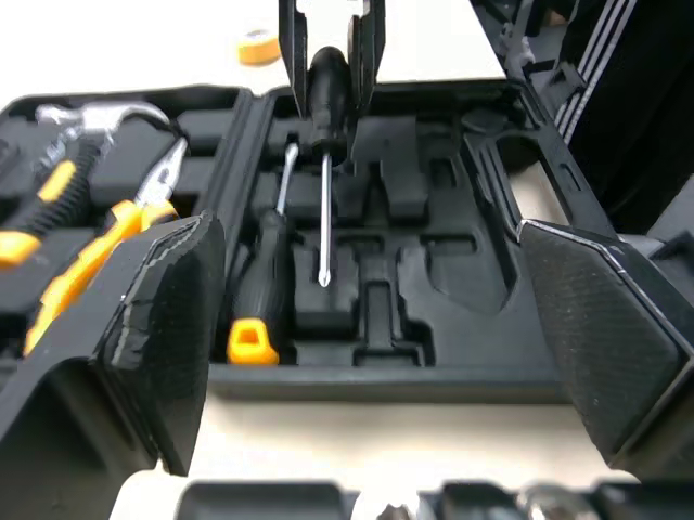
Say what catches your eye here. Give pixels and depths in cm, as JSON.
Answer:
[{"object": "slotted driver", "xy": [264, 287], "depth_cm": 19.3}]

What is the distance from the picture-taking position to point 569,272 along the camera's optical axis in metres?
0.08

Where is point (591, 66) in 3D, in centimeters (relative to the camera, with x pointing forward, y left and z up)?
(81.7, -47.3, 37.6)

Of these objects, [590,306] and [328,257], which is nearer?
[590,306]

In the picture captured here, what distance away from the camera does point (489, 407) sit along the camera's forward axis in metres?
0.18

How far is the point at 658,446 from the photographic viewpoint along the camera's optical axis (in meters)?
0.06

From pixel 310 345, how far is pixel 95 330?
135 mm

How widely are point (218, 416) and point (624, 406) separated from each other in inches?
6.23

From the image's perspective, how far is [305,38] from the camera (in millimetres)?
196

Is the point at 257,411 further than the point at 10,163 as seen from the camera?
No

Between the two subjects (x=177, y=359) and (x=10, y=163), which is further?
(x=10, y=163)

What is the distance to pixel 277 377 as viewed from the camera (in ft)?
0.55

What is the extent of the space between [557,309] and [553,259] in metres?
0.01

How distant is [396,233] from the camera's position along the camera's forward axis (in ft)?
0.76

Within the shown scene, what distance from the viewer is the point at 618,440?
0.07 meters

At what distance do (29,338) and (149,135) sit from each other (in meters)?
0.15

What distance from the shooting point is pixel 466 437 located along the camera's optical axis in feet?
0.56

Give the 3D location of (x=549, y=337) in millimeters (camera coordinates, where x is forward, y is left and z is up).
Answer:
(89, -43, -16)
